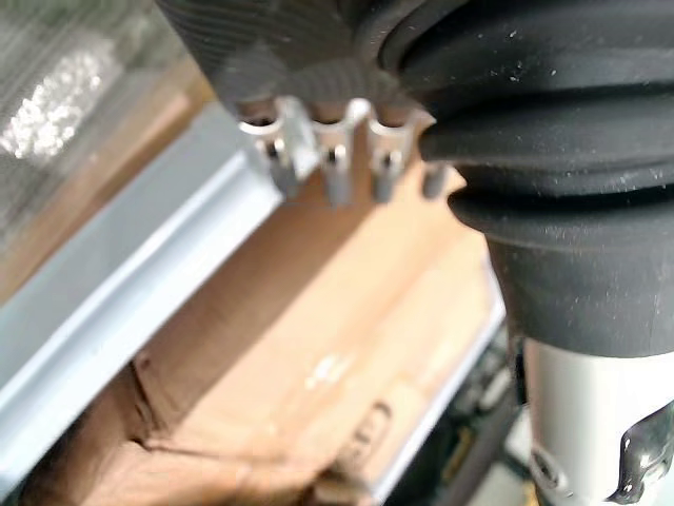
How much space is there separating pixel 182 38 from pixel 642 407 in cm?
12.1

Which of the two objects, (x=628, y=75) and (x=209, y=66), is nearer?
(x=628, y=75)

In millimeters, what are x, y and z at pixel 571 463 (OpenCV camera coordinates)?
(48, 43, 68)

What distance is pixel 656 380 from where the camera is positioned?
5.2 cm

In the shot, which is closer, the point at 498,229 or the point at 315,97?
the point at 498,229

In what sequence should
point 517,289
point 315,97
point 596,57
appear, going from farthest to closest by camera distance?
1. point 315,97
2. point 517,289
3. point 596,57

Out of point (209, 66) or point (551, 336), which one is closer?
point (551, 336)

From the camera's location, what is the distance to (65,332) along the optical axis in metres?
0.125

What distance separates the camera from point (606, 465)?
66 mm

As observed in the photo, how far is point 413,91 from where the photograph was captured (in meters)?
0.065

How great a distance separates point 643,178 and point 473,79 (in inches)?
1.15

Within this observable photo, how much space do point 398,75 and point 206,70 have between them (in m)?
0.054

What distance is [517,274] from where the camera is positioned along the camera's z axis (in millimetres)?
63

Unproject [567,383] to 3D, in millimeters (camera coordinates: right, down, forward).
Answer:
(42, 23, 61)

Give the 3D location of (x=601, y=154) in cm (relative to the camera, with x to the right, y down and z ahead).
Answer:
(3.5, -1.5, 4.4)

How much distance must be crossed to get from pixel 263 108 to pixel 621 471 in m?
0.133

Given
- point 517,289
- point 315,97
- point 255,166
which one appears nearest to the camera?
point 517,289

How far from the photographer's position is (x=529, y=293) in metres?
0.062

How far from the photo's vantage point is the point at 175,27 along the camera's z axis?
7.5cm

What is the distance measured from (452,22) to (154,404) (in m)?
0.172

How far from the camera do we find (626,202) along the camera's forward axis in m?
0.048

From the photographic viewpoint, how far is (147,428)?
0.463 ft

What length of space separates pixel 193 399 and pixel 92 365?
42mm
